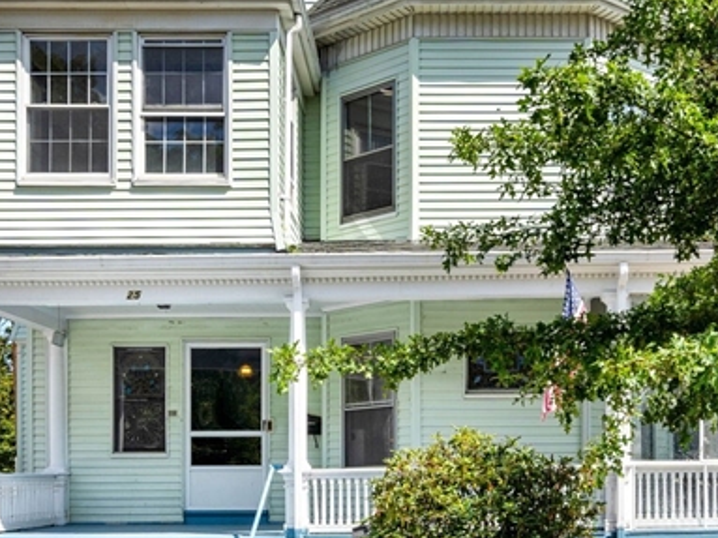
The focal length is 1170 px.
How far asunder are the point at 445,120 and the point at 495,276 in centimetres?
276

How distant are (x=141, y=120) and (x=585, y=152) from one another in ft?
24.4

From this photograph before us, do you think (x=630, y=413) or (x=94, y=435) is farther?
(x=94, y=435)

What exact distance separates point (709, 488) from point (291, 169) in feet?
20.0

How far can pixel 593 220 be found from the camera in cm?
801

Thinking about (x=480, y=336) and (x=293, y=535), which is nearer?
(x=480, y=336)

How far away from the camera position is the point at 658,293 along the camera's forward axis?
7752mm

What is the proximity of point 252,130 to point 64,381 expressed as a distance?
13.7ft

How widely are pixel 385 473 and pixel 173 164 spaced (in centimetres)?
475

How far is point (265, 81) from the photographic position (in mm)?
13355

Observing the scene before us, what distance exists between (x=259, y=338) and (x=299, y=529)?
3.48m

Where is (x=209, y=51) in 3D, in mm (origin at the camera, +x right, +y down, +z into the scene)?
(-1735, -2522, 13509)

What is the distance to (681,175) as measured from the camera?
6805mm

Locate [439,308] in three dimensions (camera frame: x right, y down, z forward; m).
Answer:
(0.97, 0.47, 13.90)

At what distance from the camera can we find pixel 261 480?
14.7 m

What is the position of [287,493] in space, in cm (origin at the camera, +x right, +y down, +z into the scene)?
(-75, 237, 1232)

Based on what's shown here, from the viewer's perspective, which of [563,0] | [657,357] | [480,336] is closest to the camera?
[657,357]

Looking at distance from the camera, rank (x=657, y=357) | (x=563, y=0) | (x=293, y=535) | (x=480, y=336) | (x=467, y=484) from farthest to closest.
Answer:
(x=563, y=0) → (x=293, y=535) → (x=467, y=484) → (x=480, y=336) → (x=657, y=357)

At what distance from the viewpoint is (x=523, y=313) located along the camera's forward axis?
14.0 meters

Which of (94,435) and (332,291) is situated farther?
(94,435)

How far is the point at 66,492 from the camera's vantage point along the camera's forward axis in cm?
1471

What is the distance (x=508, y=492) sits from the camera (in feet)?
33.3

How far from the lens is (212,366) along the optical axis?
15.0 metres
